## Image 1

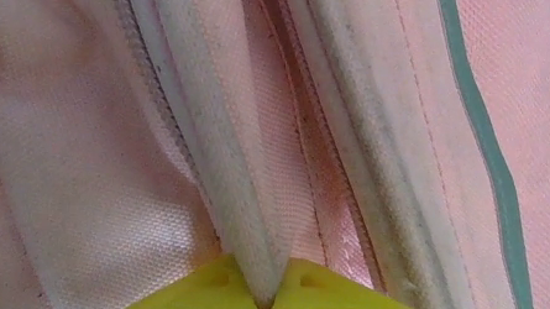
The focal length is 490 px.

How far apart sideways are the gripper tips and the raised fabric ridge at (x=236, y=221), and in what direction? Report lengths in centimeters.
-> left by 0.5 cm
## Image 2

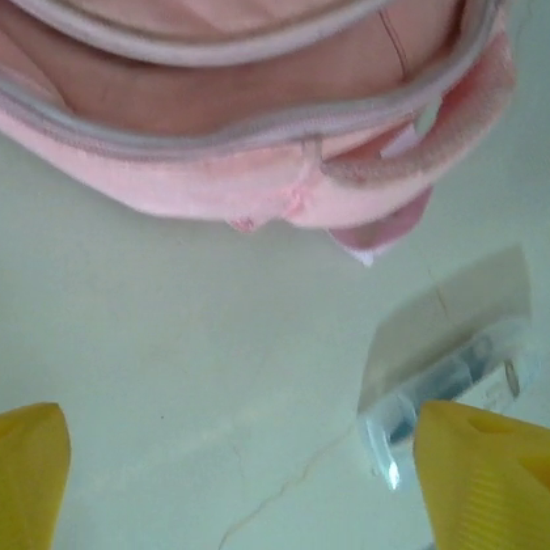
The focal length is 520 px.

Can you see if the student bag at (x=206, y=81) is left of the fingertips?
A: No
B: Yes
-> B: Yes
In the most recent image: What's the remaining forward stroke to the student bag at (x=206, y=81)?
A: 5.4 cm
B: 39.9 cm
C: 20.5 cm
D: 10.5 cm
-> D: 10.5 cm
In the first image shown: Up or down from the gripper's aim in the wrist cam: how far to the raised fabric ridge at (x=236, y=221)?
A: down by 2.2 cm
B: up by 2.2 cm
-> B: up by 2.2 cm
